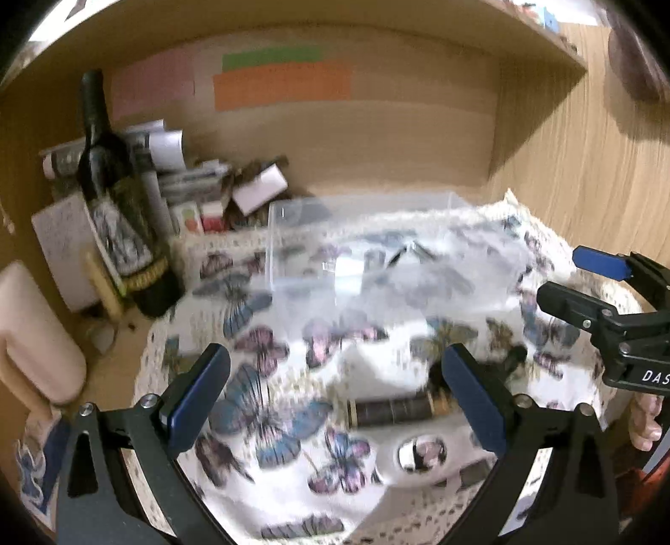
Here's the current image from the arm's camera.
Prompt: Let me know the depth of the spot at pixel (498,446). Roughly is fine. Use a full sentence.
Response: The z-distance from the camera to the spot at pixel (498,446) is 5 cm.

Prompt: Find the distance between the spot at pixel (507,378) and the camera. Roughly is fine. Use a full sentence.
Response: The range from the camera to the spot at pixel (507,378) is 18 cm.

Prompt: the depth at the spot at pixel (468,85)? Roughly is fine. Use a full sentence.
Response: By my estimate, the spot at pixel (468,85) is 35 cm from the camera.

